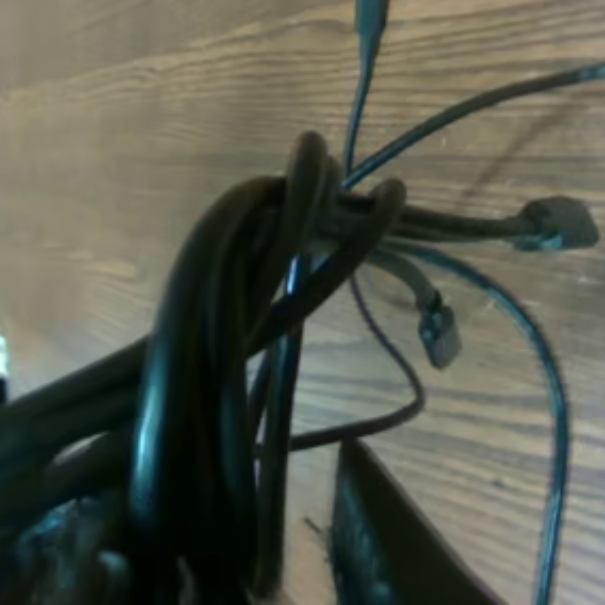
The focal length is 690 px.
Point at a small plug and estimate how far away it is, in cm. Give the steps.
Location: (437, 329)
Opposite edges: (430, 306), (449, 363)
Apparent span = sqrt((449 - 430)**2 + (363 - 306)**2) = 60 px
Physical span ~ 2.6 cm
Depth = focal length * physical span / apparent span = 690 * 2.6 / 60 = 29.9 cm
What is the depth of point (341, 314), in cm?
35.7
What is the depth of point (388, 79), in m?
0.312
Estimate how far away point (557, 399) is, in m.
0.259
